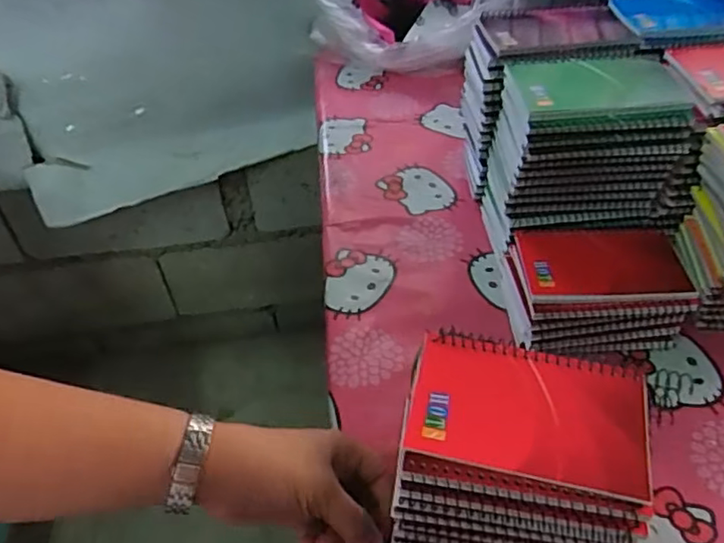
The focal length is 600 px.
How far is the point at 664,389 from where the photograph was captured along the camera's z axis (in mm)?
486

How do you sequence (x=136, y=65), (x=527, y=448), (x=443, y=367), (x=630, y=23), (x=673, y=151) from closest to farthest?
(x=527, y=448)
(x=443, y=367)
(x=673, y=151)
(x=630, y=23)
(x=136, y=65)

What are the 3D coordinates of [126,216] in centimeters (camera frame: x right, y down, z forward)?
(-44.5, -10.4, 113.6)

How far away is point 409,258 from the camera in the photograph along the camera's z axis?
0.601 m

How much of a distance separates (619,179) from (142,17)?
77.7 centimetres

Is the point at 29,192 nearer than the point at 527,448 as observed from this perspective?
No

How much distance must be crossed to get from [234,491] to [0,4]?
0.879 metres

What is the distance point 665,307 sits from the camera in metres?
0.485

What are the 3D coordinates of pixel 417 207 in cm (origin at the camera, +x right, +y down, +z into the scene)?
(6.0, -7.0, 65.6)

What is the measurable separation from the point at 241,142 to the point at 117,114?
0.675ft

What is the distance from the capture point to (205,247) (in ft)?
3.993

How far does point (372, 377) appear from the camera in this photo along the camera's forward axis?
1.665ft

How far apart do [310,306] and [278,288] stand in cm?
9.0

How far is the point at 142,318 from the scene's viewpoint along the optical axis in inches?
52.64

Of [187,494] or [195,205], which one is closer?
[187,494]

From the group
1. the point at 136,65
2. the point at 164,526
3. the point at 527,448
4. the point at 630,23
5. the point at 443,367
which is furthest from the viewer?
the point at 164,526

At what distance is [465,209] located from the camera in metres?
0.650

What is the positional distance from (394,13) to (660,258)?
0.591 metres

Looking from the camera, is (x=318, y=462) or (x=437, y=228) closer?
(x=318, y=462)

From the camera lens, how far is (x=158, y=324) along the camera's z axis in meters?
1.383

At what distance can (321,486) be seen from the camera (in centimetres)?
36.2

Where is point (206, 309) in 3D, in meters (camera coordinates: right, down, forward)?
(-0.349, 0.086, 1.351)

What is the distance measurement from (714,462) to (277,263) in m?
0.948
